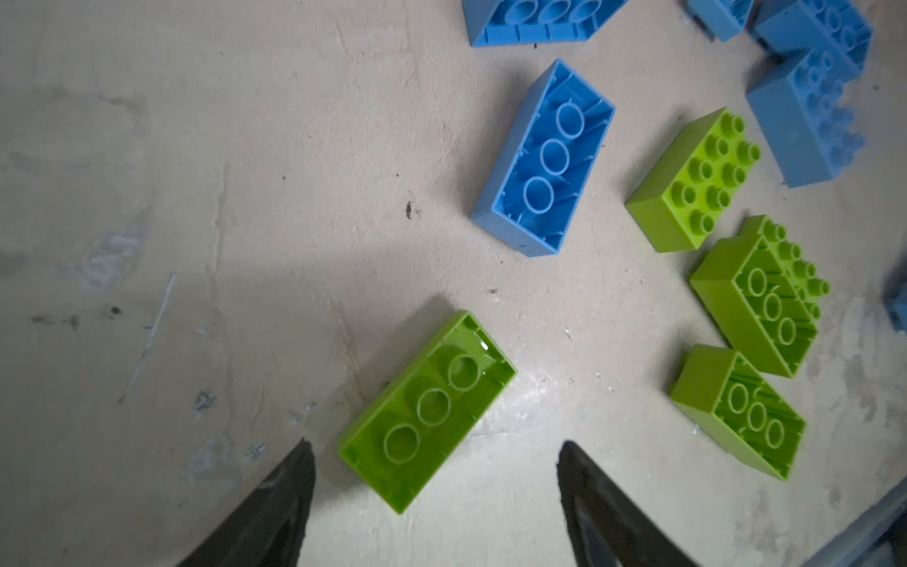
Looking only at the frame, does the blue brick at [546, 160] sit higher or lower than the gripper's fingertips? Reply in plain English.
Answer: In the frame, the blue brick at [546, 160] appears higher than the gripper's fingertips.
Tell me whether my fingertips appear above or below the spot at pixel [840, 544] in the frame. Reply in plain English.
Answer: In the frame, the fingertips are above the spot at pixel [840, 544].
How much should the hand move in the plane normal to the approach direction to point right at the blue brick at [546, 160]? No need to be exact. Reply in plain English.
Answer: To line the gripper up with the blue brick at [546, 160] in its own frame, it should move 5 cm right and 7 cm up.
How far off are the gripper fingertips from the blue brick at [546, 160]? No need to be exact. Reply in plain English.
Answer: The gap from the gripper tips to the blue brick at [546, 160] is around 11 cm.
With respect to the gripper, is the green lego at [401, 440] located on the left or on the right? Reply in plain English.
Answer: Horizontally, the green lego at [401, 440] is offset from the gripper to the left.
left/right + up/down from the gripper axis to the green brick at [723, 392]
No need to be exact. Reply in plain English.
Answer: In the gripper frame, pointing the fingers straight at the green brick at [723, 392] calls for a shift of 14 cm right and 3 cm down.
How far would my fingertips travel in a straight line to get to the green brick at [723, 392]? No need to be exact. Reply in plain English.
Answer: The green brick at [723, 392] is located 15 cm from the end effector's fingertips.
